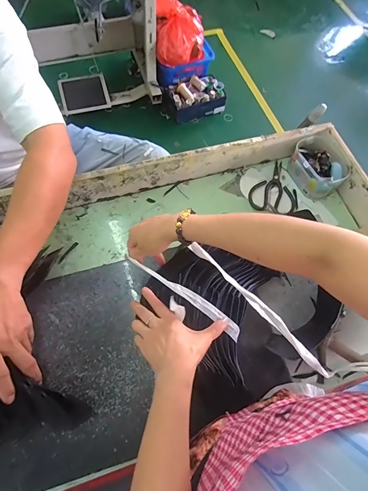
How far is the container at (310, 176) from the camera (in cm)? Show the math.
Edges: (296, 144), (338, 187)
True size ≈ 14.4 cm
Size in pixels = sqrt((338 - 296)^2 + (187 - 144)^2) = 60 px
Focal length ≈ 300 px
Depth = focal length * true size / size in pixels = 300 * 14.4 / 60 = 72.0 cm
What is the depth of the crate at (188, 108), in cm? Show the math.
Edges: (162, 107), (224, 90)
True size ≈ 38.5 cm
Size in pixels = sqrt((224 - 162)^2 + (107 - 90)^2) = 64 px
Depth = focal length * true size / size in pixels = 300 * 38.5 / 64 = 180.5 cm
